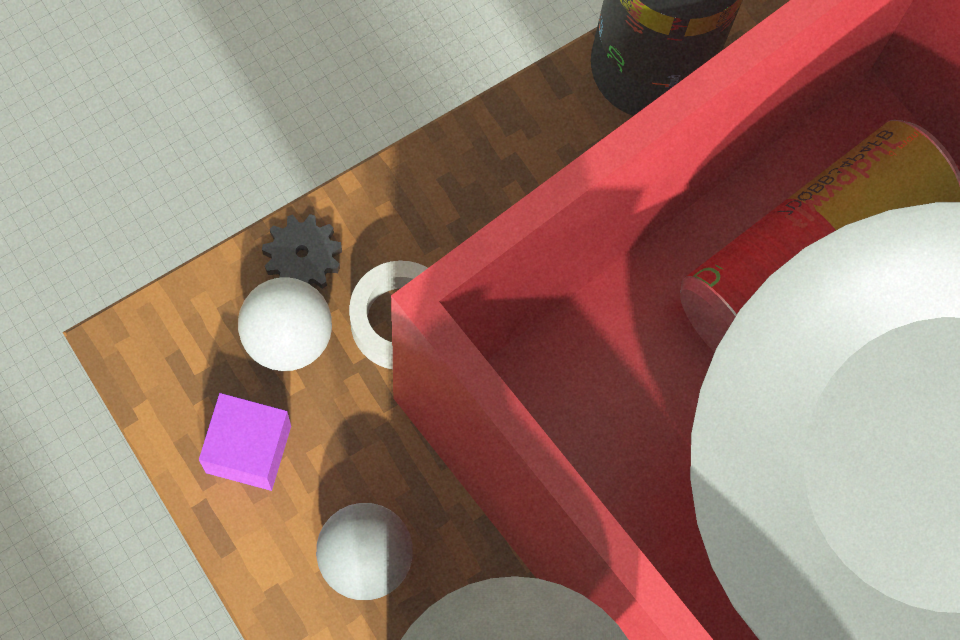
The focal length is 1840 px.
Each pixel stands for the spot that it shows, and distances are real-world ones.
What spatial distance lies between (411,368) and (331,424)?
0.105 meters

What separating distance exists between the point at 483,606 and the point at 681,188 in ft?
1.005

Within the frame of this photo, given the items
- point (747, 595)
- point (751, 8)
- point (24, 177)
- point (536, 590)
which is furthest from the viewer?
point (24, 177)

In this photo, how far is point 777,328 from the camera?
2.366 feet

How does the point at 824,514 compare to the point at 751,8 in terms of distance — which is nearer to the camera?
the point at 824,514

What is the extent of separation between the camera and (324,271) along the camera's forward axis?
86.7 centimetres

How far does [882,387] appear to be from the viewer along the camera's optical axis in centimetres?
72.2

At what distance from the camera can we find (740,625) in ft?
2.733

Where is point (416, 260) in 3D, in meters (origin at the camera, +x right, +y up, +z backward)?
(-0.030, 0.028, -0.876)

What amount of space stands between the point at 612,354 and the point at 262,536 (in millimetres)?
183

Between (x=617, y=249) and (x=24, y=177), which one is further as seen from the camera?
(x=24, y=177)

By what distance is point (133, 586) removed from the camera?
174.9cm

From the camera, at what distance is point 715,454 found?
72.1cm

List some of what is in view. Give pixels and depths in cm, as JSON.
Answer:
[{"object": "ball", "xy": [284, 324], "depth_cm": 82.2}, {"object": "gear", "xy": [307, 242], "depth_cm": 86.9}]

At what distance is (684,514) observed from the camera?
84.6 cm

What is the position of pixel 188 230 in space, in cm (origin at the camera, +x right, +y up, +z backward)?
(-29.2, 9.0, -184.6)

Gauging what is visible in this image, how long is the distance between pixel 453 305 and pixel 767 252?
17.9 centimetres

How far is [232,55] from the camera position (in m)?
1.899
